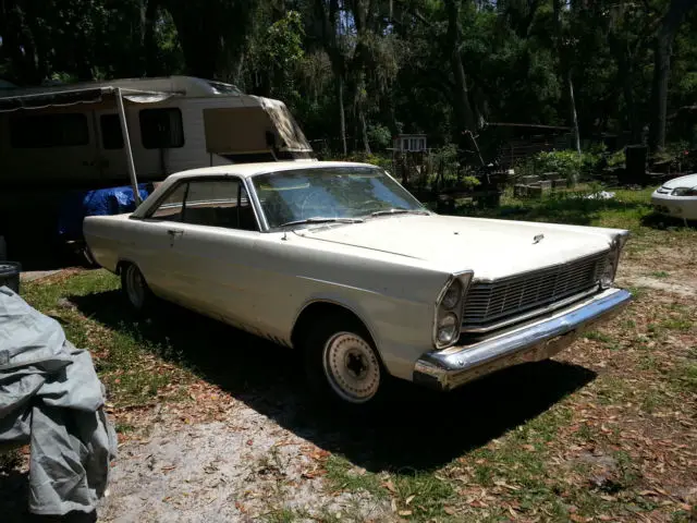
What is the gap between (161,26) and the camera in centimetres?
2720

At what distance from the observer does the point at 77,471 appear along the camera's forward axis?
2688 mm

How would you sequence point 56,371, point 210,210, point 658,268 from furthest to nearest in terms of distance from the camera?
point 658,268, point 210,210, point 56,371

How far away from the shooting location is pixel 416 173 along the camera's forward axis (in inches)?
522

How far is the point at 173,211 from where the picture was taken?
17.5ft

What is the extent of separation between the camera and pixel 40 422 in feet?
8.70

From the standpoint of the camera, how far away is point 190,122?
37.4 ft

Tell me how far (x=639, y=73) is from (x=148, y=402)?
36.0m

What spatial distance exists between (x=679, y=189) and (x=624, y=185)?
6725mm

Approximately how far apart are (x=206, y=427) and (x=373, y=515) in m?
1.42

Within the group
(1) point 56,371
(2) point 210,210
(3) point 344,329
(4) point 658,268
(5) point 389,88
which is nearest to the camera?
(1) point 56,371

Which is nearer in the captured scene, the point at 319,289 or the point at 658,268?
the point at 319,289

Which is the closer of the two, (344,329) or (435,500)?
(435,500)

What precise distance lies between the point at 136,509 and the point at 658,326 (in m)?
4.40

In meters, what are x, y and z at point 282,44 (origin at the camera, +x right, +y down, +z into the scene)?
(-2.43, -8.03, 22.47)

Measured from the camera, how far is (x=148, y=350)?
17.0ft

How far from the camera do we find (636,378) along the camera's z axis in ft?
14.0

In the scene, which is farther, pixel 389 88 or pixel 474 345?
pixel 389 88

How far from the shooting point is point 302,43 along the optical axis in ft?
98.9

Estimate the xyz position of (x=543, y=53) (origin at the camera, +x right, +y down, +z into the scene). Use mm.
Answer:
(10109, -10728, 31453)

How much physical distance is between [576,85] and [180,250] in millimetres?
35454

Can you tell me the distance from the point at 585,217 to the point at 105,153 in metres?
9.12

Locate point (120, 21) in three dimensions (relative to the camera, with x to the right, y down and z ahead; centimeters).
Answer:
(-804, -846, 2144)
